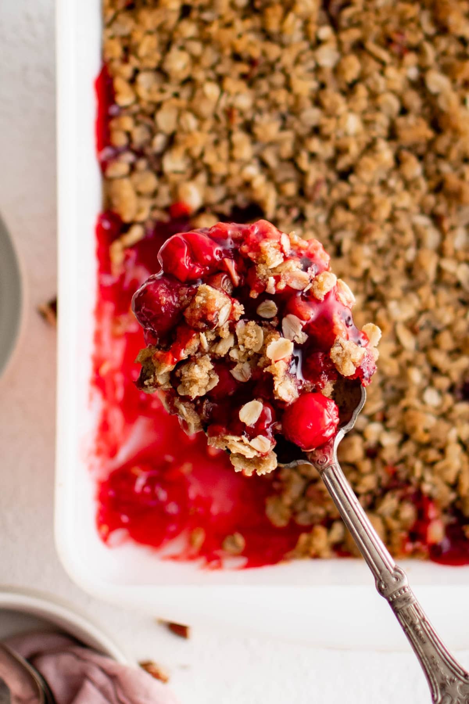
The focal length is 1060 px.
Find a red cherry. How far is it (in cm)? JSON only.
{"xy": [190, 256], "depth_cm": 33.0}
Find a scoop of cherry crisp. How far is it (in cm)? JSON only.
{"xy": [250, 338], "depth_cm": 33.2}
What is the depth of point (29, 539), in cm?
45.0
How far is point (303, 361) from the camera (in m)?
0.34
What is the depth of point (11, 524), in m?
0.45
